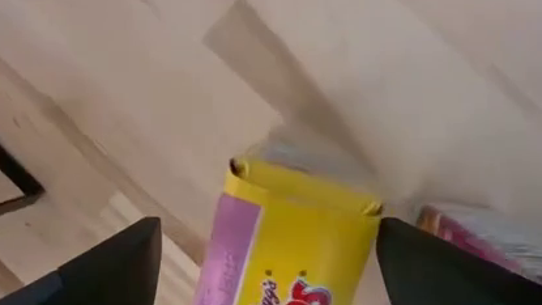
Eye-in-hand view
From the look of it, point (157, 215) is 24cm from the camera.
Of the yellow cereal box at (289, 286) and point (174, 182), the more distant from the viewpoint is point (174, 182).
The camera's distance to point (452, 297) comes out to 8cm.
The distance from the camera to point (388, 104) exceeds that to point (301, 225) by 11cm.
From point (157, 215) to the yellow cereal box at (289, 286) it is 14cm.
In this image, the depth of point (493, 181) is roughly 22cm.
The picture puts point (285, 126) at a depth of 23cm.
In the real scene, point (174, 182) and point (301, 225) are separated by 14cm, point to point.
